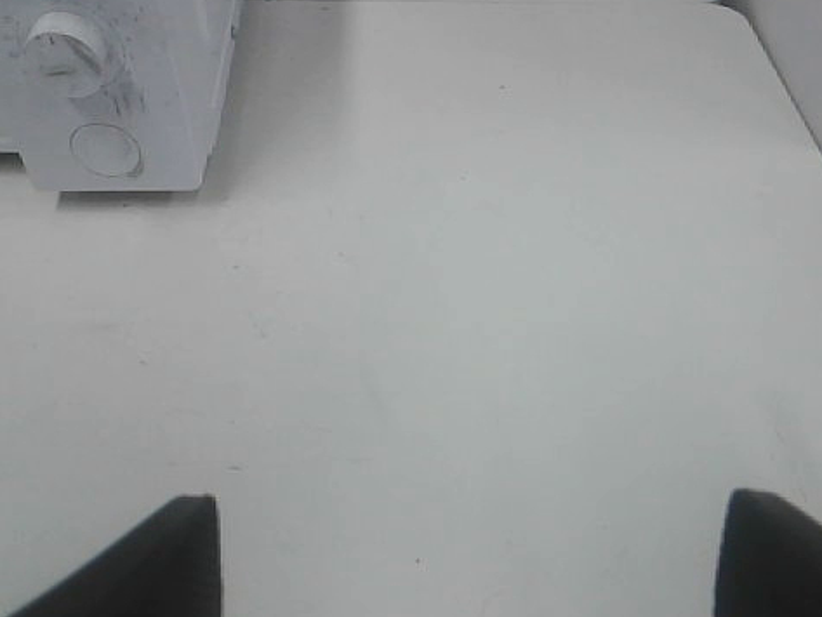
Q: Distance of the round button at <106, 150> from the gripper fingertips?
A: It measures 42.7 centimetres.
